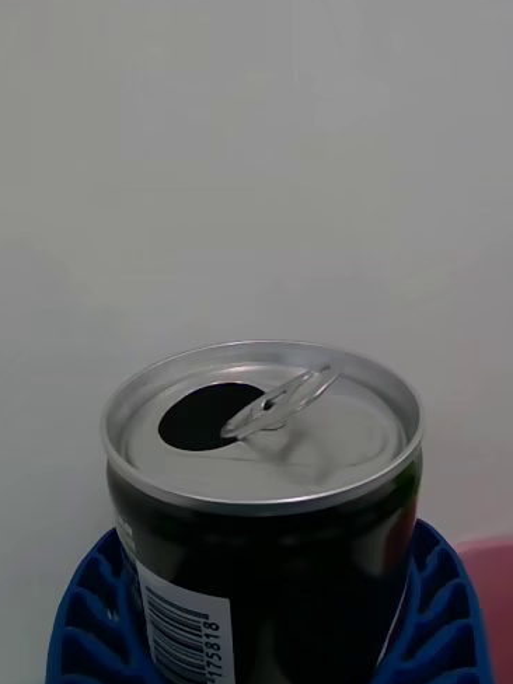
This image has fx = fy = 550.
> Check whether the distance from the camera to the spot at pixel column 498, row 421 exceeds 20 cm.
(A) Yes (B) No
A
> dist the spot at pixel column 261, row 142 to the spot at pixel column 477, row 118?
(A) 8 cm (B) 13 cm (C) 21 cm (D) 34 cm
A
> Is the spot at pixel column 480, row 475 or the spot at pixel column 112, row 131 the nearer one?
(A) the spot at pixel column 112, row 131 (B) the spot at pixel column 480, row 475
A
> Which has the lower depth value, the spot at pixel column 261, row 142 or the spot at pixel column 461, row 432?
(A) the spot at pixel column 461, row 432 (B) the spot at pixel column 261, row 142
B
